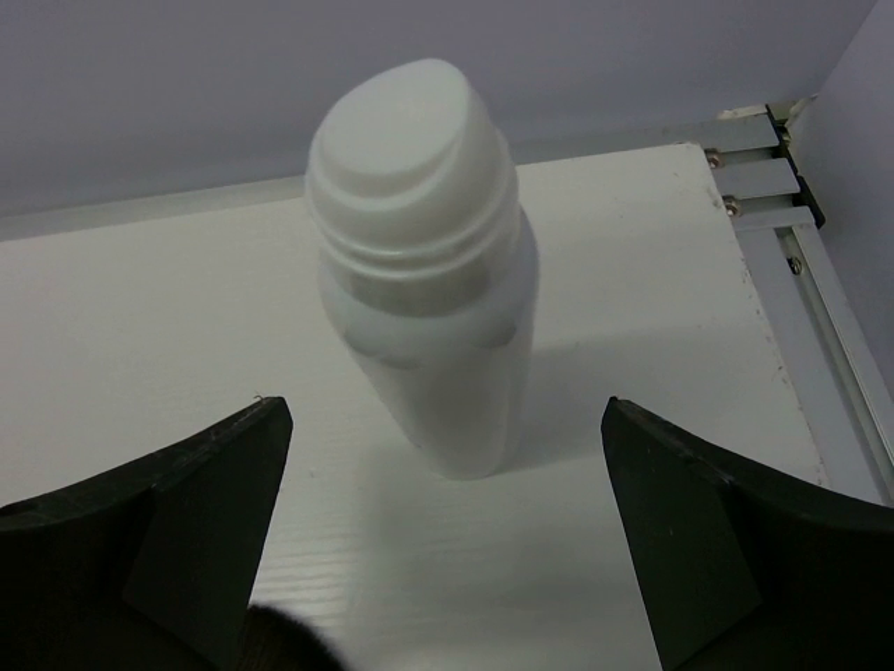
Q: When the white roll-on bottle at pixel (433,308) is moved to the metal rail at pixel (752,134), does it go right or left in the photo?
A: Right
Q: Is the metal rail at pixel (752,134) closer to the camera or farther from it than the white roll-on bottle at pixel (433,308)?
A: Farther
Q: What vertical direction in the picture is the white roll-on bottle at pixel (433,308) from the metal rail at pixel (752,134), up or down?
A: Down
